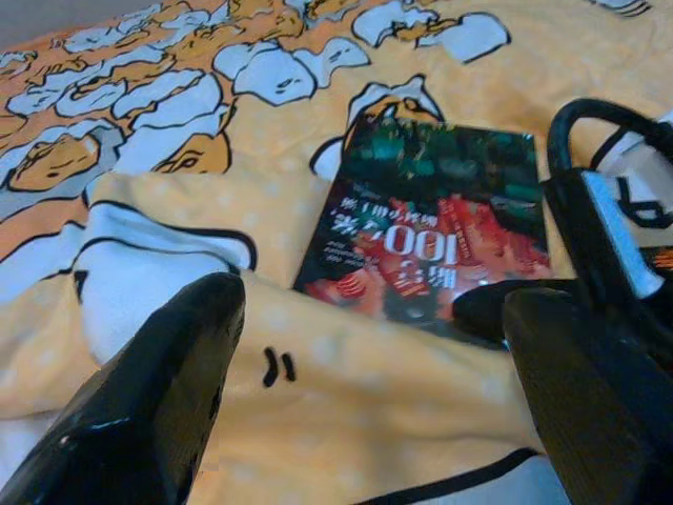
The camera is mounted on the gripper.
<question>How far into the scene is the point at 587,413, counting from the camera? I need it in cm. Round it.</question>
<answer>About 7 cm.</answer>
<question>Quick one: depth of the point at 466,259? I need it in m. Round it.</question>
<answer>It's roughly 0.24 m from the lens.</answer>
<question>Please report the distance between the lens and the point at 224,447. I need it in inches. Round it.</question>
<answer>8 in.</answer>
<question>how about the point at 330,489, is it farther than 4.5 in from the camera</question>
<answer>Yes</answer>
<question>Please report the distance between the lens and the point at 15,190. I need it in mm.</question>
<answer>Close to 430 mm.</answer>
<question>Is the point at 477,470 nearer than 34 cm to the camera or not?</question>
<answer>Yes</answer>
